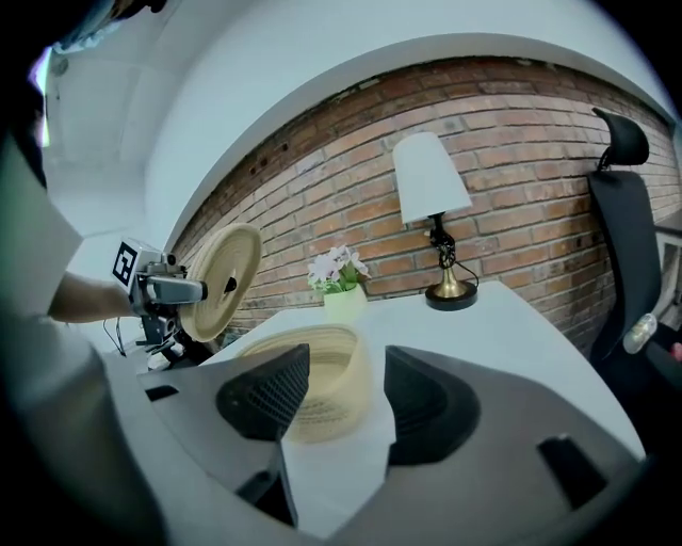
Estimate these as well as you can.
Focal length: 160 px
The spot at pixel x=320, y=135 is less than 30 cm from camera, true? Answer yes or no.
no
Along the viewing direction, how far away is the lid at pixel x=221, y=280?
23 cm
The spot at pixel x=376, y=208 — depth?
46 cm
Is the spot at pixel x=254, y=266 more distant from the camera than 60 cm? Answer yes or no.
no
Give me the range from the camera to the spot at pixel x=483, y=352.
18 cm
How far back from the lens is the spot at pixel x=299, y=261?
61 cm
